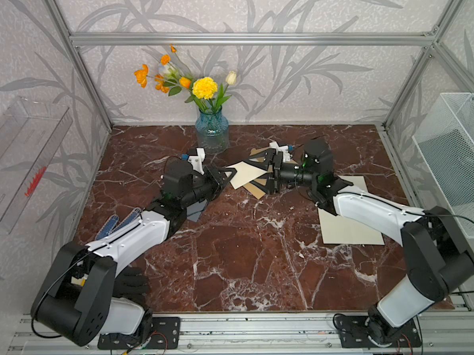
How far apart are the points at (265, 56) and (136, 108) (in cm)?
56.5
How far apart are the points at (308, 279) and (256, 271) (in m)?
0.150
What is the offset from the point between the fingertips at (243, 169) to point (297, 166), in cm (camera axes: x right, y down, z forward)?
13.4, -1.0, -5.2
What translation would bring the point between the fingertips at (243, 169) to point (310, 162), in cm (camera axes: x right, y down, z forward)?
15.2, -2.3, -10.9
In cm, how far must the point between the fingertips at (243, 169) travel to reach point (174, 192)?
21.3
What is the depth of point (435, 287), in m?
0.458
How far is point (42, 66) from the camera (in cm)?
86.7
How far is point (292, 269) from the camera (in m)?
0.857
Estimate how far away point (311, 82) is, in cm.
113.1
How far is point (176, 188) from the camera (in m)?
0.649
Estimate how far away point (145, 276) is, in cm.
85.1
